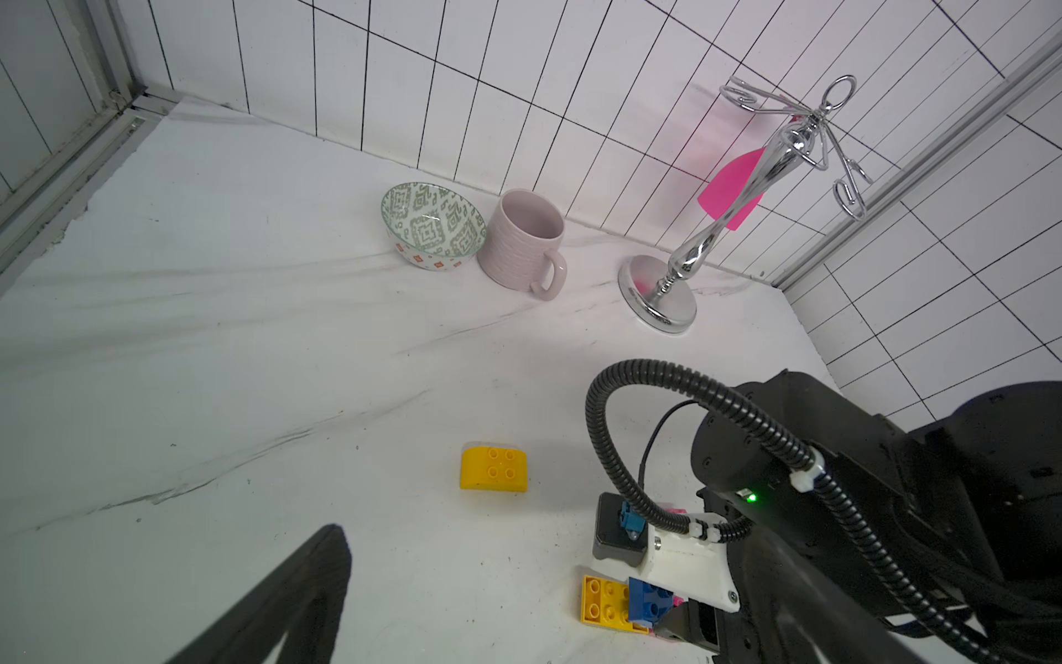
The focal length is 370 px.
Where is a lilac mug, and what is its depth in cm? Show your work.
Pixel: (518, 254)
Edge pixels: (513, 289), (546, 199)
Apparent size = √((546 − 513)² + (289 − 199)²) = 96 px
Physical size ≈ 11.9 cm
Distance from the camera = focal length × physical size / apparent size = 370 × 11.9 / 96 = 45.9 cm
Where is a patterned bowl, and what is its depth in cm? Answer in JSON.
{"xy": [437, 227], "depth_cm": 45.9}
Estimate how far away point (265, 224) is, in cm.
38.5
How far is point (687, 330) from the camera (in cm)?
62.4
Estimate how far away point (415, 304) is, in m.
0.41
